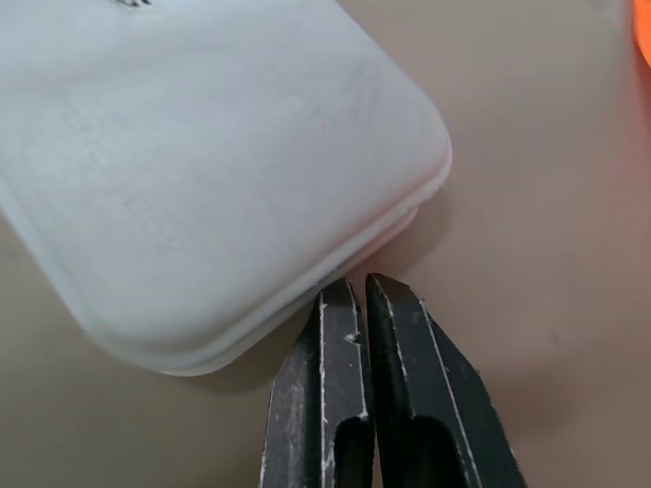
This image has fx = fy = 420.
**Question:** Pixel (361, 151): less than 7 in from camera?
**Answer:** Yep

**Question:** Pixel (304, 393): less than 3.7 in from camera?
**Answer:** Yep

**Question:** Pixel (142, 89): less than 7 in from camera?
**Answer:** Yep

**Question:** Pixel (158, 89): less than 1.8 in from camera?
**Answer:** Nope

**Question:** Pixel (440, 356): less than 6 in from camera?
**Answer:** Yep

